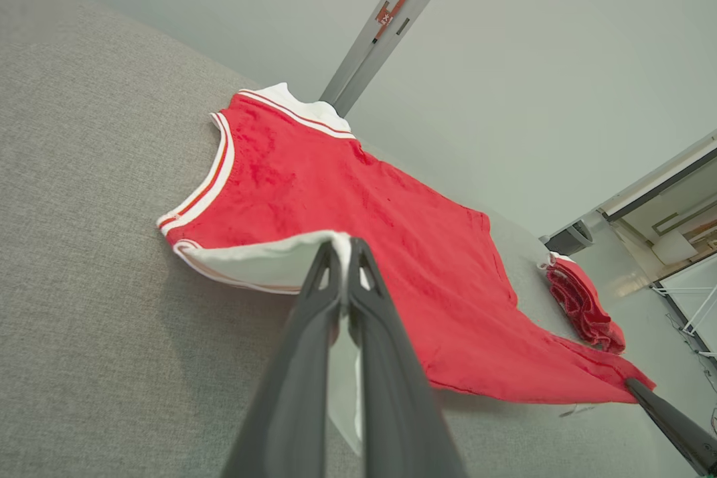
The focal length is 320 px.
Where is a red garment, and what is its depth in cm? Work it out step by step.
Location: (573, 288)
Edge pixels: (568, 316), (598, 297)
Size in the image = sqrt((598 - 568)**2 + (316 - 297)**2) = 36 px
Real size ~ 5.3 cm
Distance = focal length * real size / size in the image = 320 * 5.3 / 36 = 47.1 cm
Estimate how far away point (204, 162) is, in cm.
28.4
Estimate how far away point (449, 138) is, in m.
0.86
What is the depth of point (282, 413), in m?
0.06
